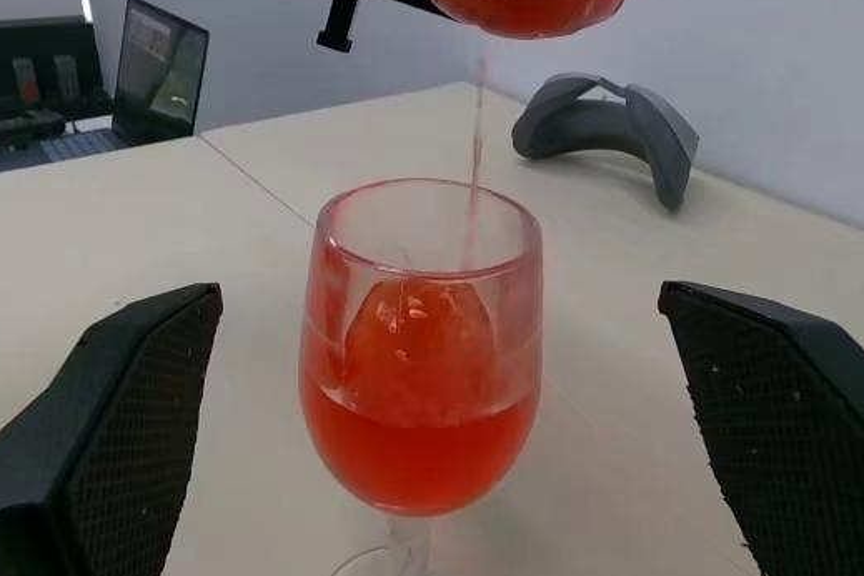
How wide does the hand have to open to take the red-orange drink at pixel (415, 420)? (Unit: cm) Just the number.

6.5

Depth reading at the red-orange drink at pixel (415, 420)? (Unit: cm) Just the number.

16.0

